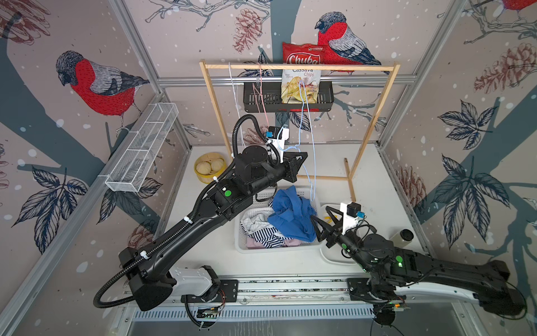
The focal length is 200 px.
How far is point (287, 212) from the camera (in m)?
0.80
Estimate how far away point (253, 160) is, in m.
0.43
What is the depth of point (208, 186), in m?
0.49
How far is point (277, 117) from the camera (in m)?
1.17
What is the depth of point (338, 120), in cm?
120.0
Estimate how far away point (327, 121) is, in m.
1.20
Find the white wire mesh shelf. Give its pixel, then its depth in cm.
(156, 128), 87.4 cm
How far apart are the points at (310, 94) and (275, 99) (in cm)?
25.7
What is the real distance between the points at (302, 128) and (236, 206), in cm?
87.8
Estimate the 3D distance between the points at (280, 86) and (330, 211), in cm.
58.7
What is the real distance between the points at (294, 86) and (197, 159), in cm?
62.3
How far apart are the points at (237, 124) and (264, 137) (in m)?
0.10
